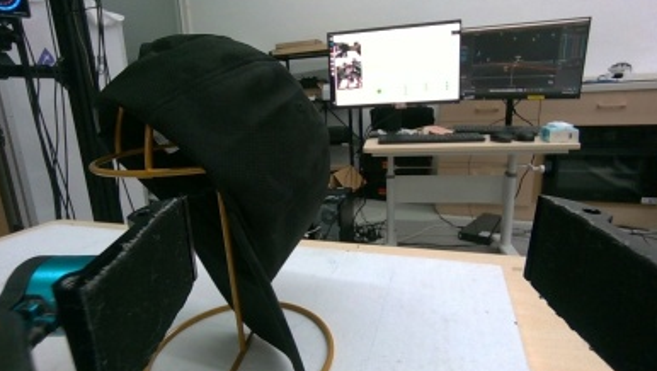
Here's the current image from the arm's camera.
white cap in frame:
no
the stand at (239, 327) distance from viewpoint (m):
0.32
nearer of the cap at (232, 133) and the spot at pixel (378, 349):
cap at (232, 133)
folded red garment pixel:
not visible
